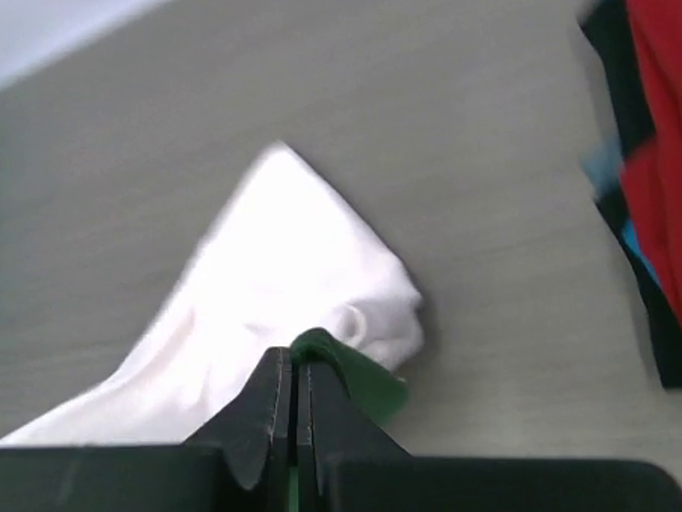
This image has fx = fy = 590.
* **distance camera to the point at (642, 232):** 294 mm.
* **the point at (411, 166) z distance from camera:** 411 mm.
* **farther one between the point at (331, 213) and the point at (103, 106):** The point at (103, 106).
